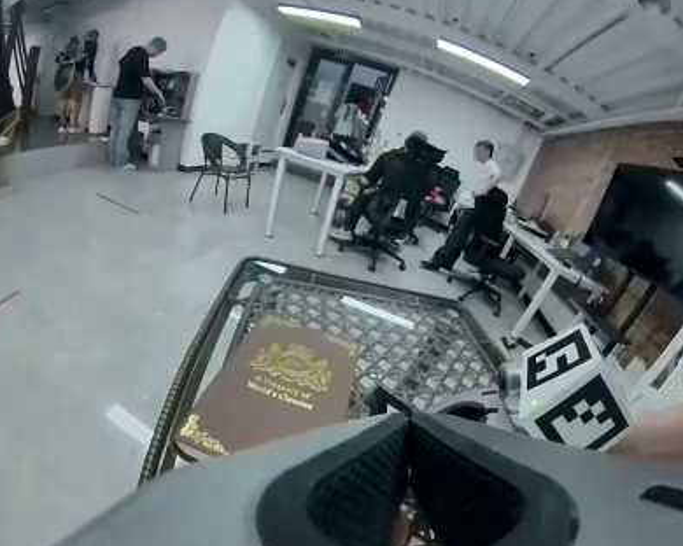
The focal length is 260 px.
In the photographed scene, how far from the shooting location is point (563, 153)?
2886mm

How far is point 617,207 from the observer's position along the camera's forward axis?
3.907 ft

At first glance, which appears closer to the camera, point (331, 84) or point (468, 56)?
point (468, 56)

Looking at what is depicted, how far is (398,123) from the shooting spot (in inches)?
168.15

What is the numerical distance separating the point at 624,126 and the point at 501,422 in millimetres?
3777

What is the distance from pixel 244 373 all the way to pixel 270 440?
0.284ft

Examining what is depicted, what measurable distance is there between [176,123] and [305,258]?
8.730 ft

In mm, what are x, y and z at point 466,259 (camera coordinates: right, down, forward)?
(1201, -136, 2352)

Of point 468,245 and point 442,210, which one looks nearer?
point 468,245

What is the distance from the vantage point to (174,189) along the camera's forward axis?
2.719m

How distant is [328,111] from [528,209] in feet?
13.084

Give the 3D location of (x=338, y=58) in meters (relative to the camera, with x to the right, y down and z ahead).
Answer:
(-0.227, -3.990, 4.234)

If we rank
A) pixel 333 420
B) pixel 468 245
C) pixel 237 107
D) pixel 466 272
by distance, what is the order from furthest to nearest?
pixel 237 107 > pixel 466 272 > pixel 468 245 > pixel 333 420

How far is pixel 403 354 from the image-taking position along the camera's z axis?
481 mm

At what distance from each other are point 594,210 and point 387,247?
2.306 meters

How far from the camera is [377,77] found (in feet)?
13.539

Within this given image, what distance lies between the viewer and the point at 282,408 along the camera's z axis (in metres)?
0.268

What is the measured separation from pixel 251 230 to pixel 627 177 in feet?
9.923

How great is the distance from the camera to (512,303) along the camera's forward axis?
257.0 centimetres

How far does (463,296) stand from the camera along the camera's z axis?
7.289 feet

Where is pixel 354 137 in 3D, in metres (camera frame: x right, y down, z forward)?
(0.110, -1.631, 3.004)

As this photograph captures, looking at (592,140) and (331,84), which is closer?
(592,140)

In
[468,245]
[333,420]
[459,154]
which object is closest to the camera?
[333,420]
